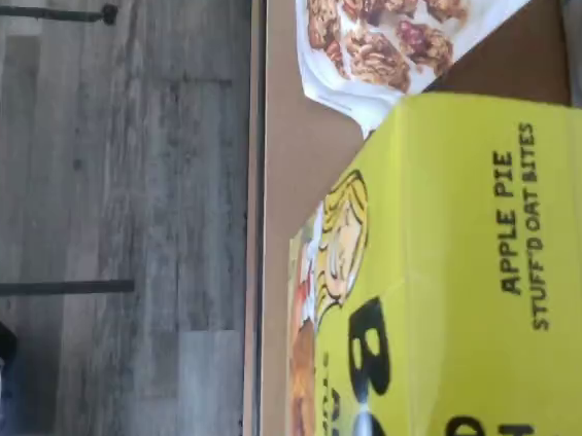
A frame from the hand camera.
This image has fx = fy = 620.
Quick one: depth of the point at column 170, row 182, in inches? 39.8 in
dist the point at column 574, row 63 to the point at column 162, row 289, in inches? 30.4 in
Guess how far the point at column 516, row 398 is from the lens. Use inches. 4.3 in
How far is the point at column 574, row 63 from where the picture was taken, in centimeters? 29.5 cm
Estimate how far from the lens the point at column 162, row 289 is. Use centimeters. 96.7 cm
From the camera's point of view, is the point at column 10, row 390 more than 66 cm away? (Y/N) Y
